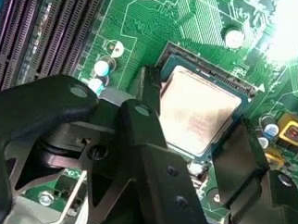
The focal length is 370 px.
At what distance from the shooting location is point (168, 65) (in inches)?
5.81

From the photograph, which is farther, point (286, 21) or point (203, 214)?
point (286, 21)

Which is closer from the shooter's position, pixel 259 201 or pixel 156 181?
pixel 156 181

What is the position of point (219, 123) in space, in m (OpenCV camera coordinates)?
(0.029, 0.005, 0.150)

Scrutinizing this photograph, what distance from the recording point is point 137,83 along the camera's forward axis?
150 mm

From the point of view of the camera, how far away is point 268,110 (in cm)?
15.7

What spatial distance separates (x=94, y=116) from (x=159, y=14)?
5.4 cm

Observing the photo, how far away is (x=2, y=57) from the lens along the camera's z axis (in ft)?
0.487

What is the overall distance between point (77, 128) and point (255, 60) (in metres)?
0.080

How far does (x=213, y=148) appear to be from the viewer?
0.162 metres

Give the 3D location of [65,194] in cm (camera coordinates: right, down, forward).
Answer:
(-4.3, 4.2, 18.6)

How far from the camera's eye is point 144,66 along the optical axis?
0.149 meters

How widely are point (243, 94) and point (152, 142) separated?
0.217 feet

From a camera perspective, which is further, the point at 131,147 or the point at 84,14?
the point at 84,14

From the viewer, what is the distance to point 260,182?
123 mm

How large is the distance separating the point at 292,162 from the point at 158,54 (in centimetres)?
8.1

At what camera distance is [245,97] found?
0.495 ft

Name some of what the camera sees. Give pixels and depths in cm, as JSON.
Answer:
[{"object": "cpu", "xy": [196, 105], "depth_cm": 14.8}]
